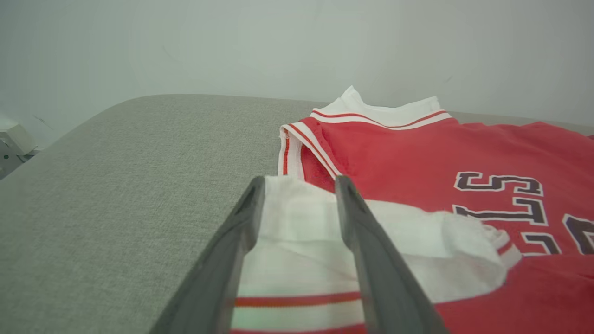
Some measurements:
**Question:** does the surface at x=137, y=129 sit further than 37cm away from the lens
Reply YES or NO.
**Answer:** NO.

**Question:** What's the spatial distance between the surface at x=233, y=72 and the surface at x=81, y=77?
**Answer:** 38.5cm.

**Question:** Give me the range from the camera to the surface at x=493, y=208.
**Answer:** 17.1cm.

